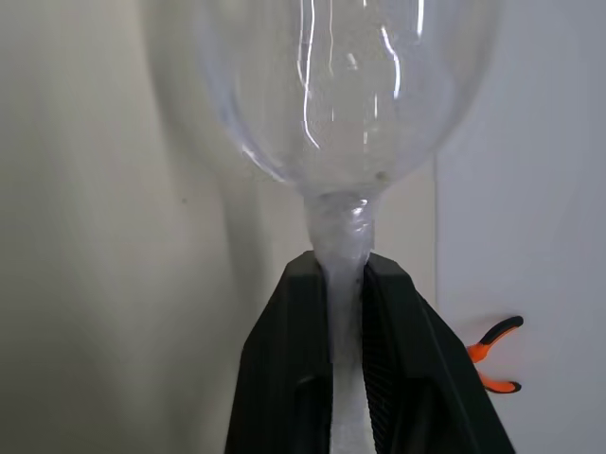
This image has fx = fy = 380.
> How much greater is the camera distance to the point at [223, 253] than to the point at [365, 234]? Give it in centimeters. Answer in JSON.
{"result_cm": 2.5}
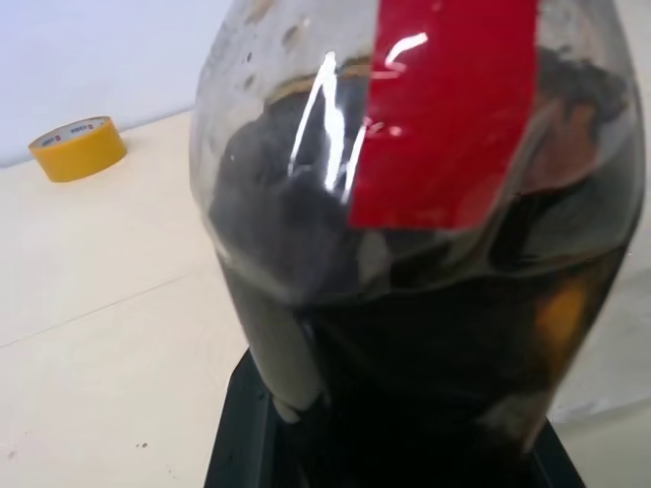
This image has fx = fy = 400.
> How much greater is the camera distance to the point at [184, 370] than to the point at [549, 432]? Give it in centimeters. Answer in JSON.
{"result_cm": 11.9}
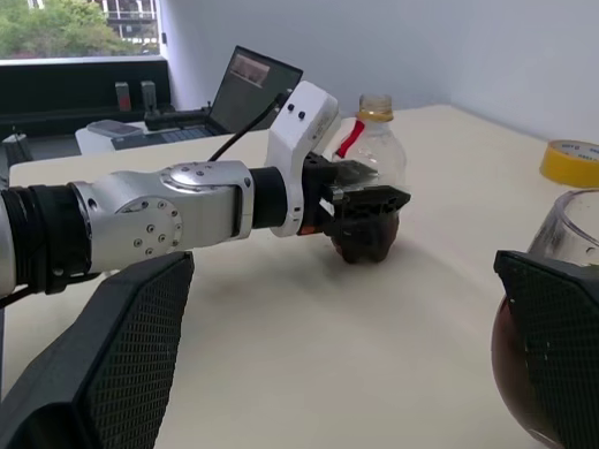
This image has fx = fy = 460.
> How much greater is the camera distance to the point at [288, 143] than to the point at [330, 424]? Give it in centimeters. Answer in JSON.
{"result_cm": 6.5}
